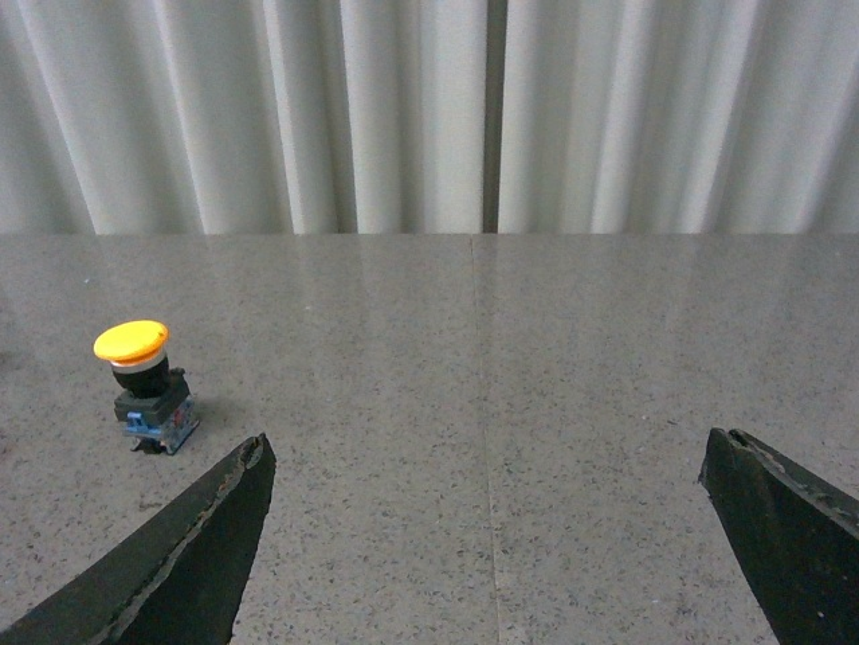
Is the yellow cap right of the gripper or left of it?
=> left
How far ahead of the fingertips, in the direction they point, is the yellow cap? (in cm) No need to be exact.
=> 17
